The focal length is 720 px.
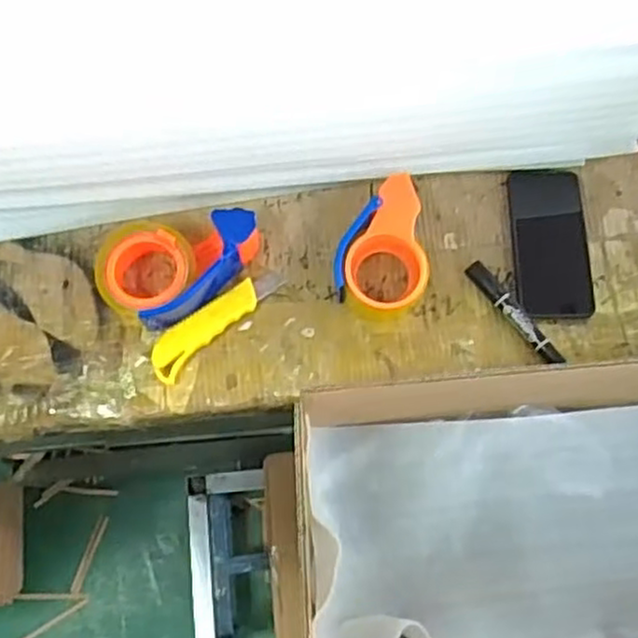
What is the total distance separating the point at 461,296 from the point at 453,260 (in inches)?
1.60

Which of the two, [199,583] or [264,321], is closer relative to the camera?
[264,321]

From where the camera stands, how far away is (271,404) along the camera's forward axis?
700 mm

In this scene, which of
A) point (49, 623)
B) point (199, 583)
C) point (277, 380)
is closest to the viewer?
point (277, 380)

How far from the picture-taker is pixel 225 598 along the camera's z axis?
127.9cm

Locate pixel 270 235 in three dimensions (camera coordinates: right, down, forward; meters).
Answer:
(-0.050, -0.088, 0.754)

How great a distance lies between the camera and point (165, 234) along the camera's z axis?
2.244 ft

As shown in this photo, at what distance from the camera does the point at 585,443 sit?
2.573 feet

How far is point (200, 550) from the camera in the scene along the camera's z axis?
1.047 metres

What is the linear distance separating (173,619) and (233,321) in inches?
34.82

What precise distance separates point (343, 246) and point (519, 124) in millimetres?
202

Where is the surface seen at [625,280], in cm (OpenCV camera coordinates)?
(32.5, -4.1, 75.8)

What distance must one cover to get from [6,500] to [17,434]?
0.748m

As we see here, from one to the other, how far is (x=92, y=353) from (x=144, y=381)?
0.059m

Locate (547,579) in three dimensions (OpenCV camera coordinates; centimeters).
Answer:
(24.5, 28.0, 77.3)

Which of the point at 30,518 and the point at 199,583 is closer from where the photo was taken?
the point at 199,583

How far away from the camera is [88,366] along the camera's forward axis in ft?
2.296

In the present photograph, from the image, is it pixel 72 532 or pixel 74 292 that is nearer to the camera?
pixel 74 292

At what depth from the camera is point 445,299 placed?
2.434ft

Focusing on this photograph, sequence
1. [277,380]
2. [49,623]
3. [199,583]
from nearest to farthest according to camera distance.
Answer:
1. [277,380]
2. [199,583]
3. [49,623]

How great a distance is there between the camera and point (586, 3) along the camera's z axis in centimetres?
61.1

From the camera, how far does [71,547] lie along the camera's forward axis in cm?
139.3

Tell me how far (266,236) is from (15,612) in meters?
0.995
